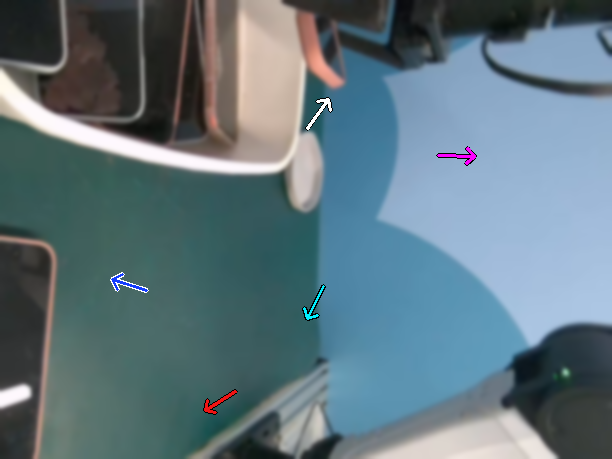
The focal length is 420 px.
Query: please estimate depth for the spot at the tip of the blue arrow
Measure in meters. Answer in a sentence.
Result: The z-distance from the camera to the spot at the tip of the blue arrow is 0.312m.
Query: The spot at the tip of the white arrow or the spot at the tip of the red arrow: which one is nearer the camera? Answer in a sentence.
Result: Between the spot at the tip of the white arrow and the spot at the tip of the red arrow, the lens is nearest to the spot at the tip of the red arrow.
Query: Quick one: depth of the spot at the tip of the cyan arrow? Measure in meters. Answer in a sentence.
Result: Measured from the camera, the spot at the tip of the cyan arrow is 0.706m away.
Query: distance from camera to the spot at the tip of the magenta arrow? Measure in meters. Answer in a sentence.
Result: The spot at the tip of the magenta arrow is at a depth of 0.702m.
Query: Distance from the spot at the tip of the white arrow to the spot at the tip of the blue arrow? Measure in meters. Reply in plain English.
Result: Straight-line distance, the spot at the tip of the blue arrow to the spot at the tip of the white arrow: 0.527m.
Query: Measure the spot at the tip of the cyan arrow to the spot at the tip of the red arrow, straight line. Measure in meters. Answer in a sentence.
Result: The spot at the tip of the red arrow lies at a distance from the spot at the tip of the cyan arrow of about 0.284m.
